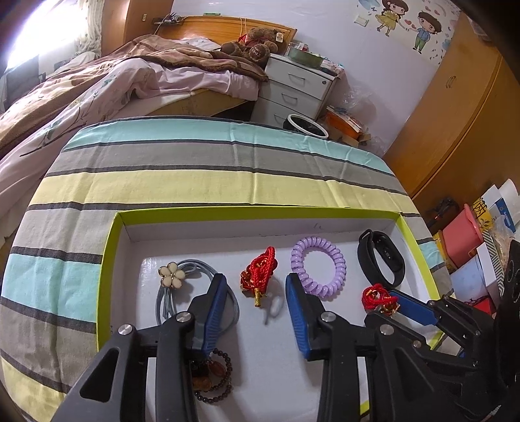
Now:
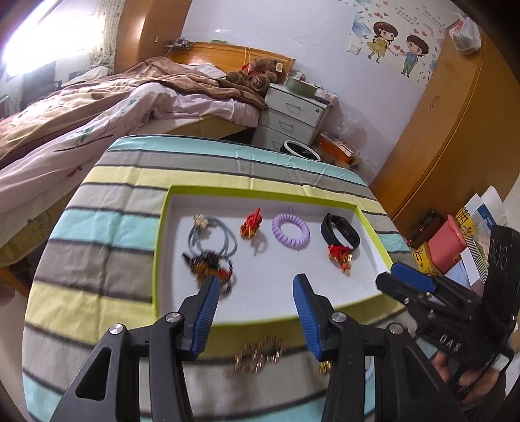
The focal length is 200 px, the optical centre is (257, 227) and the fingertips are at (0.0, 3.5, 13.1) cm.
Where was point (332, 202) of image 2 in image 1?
[371, 212]
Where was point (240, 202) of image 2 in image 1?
[240, 225]
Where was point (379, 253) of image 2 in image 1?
[423, 278]
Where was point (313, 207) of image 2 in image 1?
[347, 222]
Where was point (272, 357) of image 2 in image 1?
out of view
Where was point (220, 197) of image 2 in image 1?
[207, 221]
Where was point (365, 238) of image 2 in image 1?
[408, 259]
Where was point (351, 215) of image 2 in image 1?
[392, 226]
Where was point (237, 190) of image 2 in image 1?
[233, 206]
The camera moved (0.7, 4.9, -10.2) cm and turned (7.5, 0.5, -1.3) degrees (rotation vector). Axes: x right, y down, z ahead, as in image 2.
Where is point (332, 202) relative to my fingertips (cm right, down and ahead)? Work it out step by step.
Match in image 1: (371, 212)
Lens distortion: too large to triangulate
Estimated depth ≈ 28.5 cm
Right of the camera ≈ 11.2 cm
Down from the camera ≈ -3.8 cm
From the fingertips = (right, down, depth) − fingertips = (11.2, -3.8, 28.5) − (0.0, 3.5, 13.1) = (11.2, -7.3, 15.4) cm
Between the fingers? no
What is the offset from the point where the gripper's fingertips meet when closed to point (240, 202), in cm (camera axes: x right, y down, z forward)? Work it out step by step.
Match in image 1: (240, 225)
Lens distortion: small
With the camera's turn undone = (240, 225) rotated by (-7.5, -0.5, 1.3) degrees = (238, 251)
Parallax in y = 251 − 202 = 49 px
Pixels from centre = 251 − 227 = 24 px
Depth = (focal length × move down − pixels from centre × move ahead) / parallax = (200 × 4.9 − 24 × (-10.2)) / 49 = (980 − (-244.8)) / 49 = 1224.8 / 49 = 25.0 cm
Right of the camera = (x − centre x) × depth / focal length = (240 − 257) × 25.0 / 200 = -2.1 cm
Down from the camera = (y − centre y) × depth / focal length = (202 − 227) × 25.0 / 200 = -3.1 cm
From the fingertips = (right, down, depth) − fingertips = (-2.1, -3.1, 25.0) − (0.0, 3.5, 13.1) = (-2.1, -6.6, 11.9) cm
Between the fingers? no
